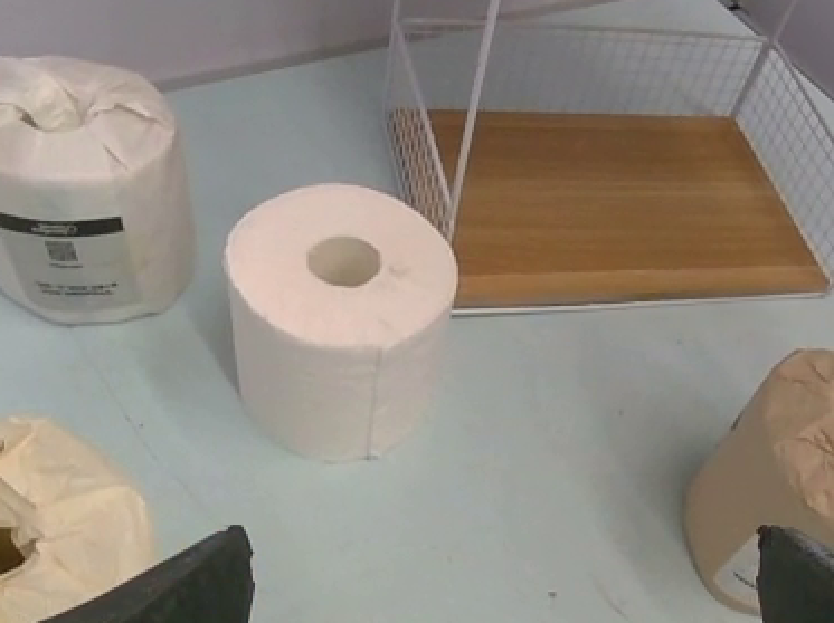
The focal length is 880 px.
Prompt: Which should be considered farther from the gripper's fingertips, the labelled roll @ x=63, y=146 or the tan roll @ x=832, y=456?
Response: The labelled roll.

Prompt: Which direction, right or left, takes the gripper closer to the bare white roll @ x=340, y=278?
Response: Left.

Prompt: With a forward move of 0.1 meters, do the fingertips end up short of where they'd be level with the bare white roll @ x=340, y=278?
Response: Yes.

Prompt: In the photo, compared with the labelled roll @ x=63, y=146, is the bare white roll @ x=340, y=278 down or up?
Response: Down.

